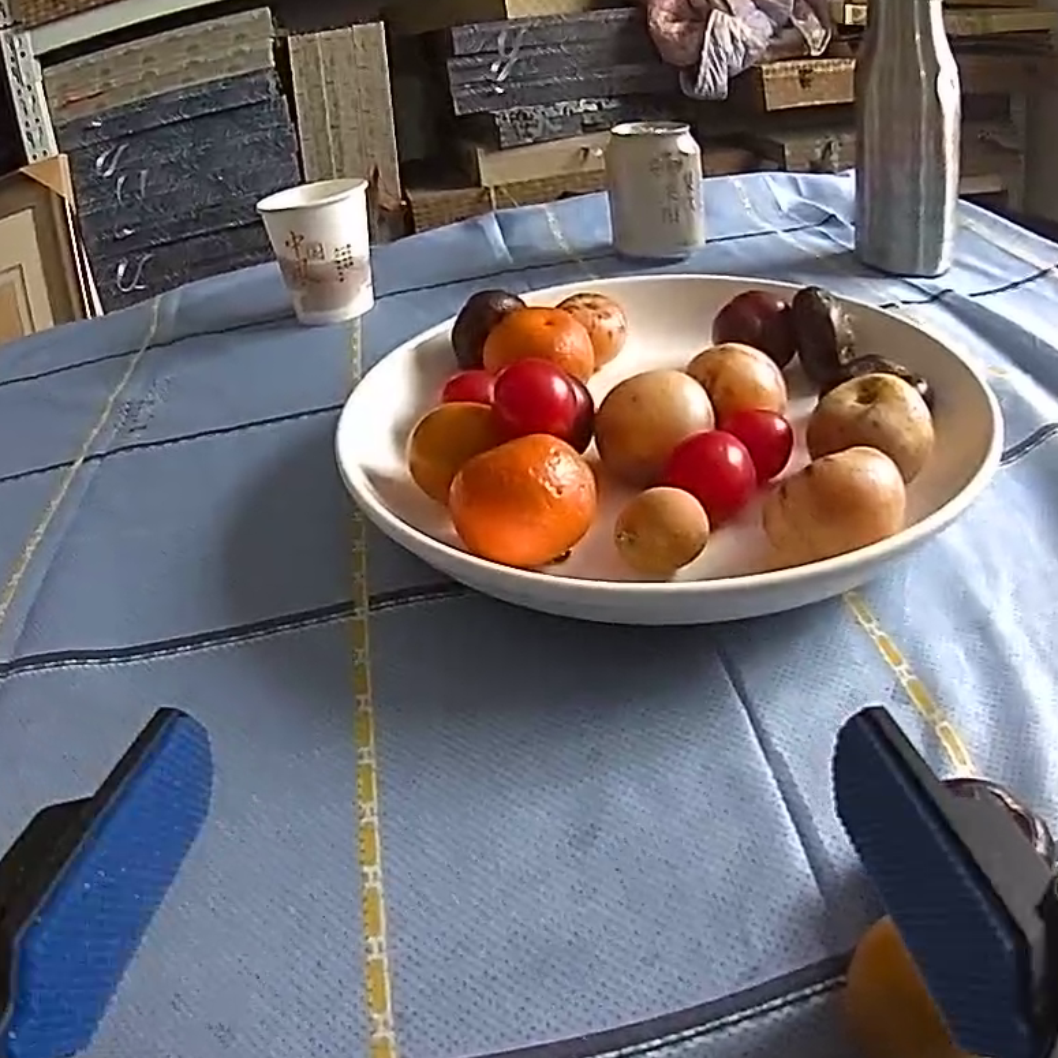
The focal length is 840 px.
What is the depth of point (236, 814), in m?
0.21
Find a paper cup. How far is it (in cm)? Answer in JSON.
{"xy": [316, 225], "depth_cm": 48.3}
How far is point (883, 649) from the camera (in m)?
0.23
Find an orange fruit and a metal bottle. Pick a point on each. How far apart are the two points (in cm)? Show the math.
Orange fruit: at (520, 503), depth ≈ 25.0 cm
Metal bottle: at (908, 71), depth ≈ 42.8 cm
Offset across the image ≈ 35.3 cm
Depth offset = 42.8 − 25.0 = 17.8 cm
Distance = √(offset across the image² + depth offset²) = √(35.3² + 17.8²) = 39.5 cm
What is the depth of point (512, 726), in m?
0.23
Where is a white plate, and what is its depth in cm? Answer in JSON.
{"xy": [672, 306], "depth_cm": 41.4}
